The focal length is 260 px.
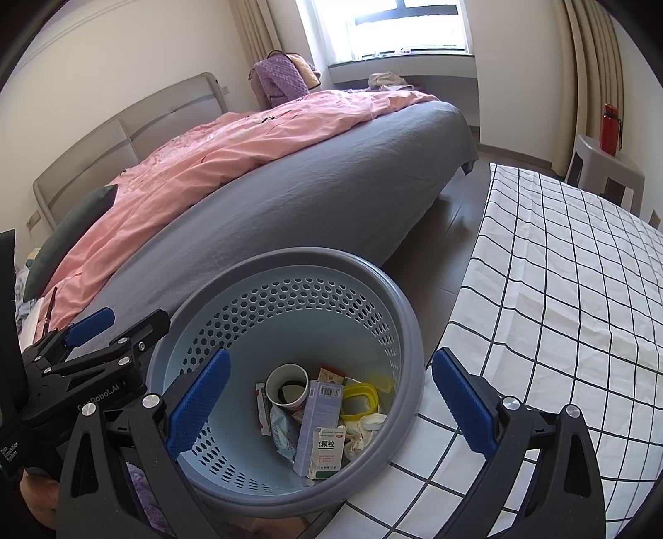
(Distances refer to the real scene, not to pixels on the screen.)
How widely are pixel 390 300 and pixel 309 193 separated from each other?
26.9 centimetres

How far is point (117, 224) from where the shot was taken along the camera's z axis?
0.402 metres

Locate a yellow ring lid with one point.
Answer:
(359,398)

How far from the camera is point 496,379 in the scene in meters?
0.148

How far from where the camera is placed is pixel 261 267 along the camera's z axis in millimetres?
292

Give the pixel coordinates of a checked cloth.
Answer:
[560,270]

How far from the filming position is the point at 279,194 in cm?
39.0

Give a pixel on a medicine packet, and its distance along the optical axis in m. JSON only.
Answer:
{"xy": [330, 450], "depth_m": 0.284}

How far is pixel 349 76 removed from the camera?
186.2 centimetres

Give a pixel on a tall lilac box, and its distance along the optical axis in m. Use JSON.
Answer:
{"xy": [317, 419], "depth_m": 0.319}

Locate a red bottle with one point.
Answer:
(610, 129)

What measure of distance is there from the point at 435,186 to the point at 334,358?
2.051 feet

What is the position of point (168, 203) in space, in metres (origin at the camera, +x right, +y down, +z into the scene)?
(-0.303, -0.138, 0.388)

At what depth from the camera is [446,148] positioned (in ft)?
2.364

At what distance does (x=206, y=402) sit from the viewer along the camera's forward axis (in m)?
0.080

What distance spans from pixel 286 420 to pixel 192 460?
20.7 centimetres

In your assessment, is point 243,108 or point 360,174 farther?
point 243,108

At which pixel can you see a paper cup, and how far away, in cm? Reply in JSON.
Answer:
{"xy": [288, 384], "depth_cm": 38.9}

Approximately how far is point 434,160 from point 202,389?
2.642 feet

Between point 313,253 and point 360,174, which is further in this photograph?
point 360,174

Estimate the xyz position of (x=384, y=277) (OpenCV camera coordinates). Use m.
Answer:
(0.046, 0.000, 0.219)

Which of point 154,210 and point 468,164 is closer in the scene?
point 154,210

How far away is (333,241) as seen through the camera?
0.446 meters
